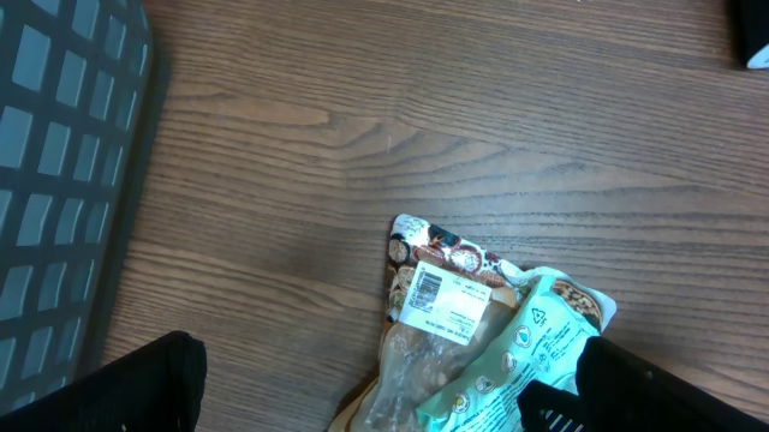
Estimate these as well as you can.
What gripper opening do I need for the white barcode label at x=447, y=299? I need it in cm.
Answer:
4.8 cm
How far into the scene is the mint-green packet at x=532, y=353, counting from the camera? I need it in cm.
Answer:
22.6 cm
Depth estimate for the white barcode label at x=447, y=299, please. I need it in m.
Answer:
0.240 m
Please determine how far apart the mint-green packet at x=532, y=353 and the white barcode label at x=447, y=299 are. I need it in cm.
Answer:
5.7 cm
